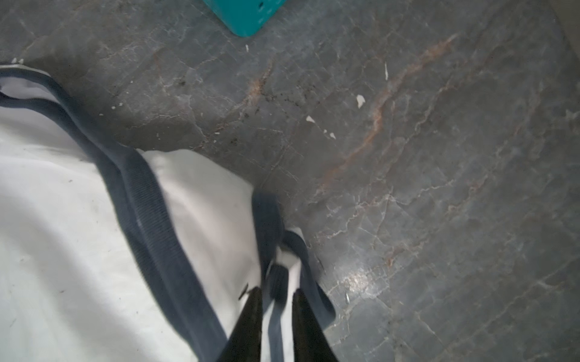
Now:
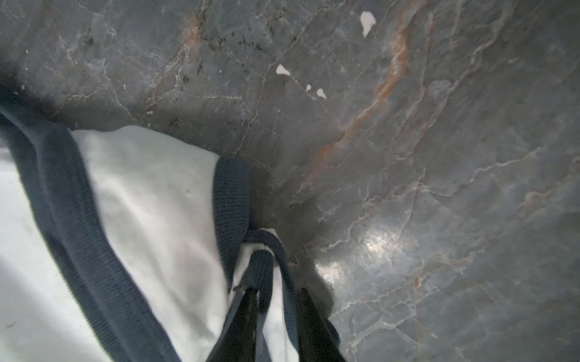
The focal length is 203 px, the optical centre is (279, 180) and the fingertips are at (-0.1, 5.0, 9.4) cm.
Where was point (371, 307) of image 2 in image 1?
[360, 281]
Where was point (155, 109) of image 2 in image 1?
[221, 131]
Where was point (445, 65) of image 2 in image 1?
[402, 129]
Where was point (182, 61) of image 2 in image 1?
[246, 104]
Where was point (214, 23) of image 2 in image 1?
[270, 86]
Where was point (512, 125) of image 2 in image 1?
[438, 166]
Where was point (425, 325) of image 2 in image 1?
[395, 294]
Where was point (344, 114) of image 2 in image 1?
[346, 149]
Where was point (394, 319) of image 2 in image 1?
[375, 290]
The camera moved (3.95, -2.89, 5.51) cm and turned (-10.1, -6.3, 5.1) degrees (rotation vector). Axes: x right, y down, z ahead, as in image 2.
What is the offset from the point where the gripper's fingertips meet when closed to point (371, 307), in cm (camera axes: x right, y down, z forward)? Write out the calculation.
Same point in image 1: (360, 281)
Lens distortion: small
With the camera's turn undone = (360, 281) rotated by (10.1, 6.3, -5.1) degrees = (388, 235)
Parallax in y = 235 - 307 = -72 px
Pixels from centre = 235 - 180 = 55 px
Depth = (focal length · move down - pixels from centre · move ahead) / parallax = (203 · (-2.89) - 55 · 5.51) / (-72) = (-586.67 - 303.05) / (-72) = -889.72 / (-72) = 12.4 cm
Right of the camera ≈ 5.7 cm
Down from the camera ≈ 7.3 cm
From the fingertips = (right, down, depth) - fingertips = (5.7, 7.3, 12.4) - (-0.1, 5.0, 9.4) = (5.8, 2.3, 3.0) cm
Is that point where the fingertips would close? no
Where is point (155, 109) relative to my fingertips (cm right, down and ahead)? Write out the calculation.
Same point in image 1: (221, 131)
Lens distortion: small
With the camera's turn undone = (221, 131) rotated by (10.1, 6.3, -5.1) degrees = (236, 98)
Parallax in x = 236 - 155 = 81 px
Pixels from centre = 236 - 279 = -43 px
Depth = (focal length · move right - pixels from centre · move ahead) / parallax = (203 · 3.95 - (-43) · 5.51) / 81 = (801.85 - (-236.93)) / 81 = 1038.78 / 81 = 12.8 cm
Right of the camera ≈ -7.8 cm
Down from the camera ≈ -4.2 cm
From the fingertips = (right, down, depth) - fingertips = (-7.8, -4.2, 12.8) - (-0.1, 5.0, 9.4) = (-7.7, -9.2, 3.4) cm
Is that point where the fingertips would close? no
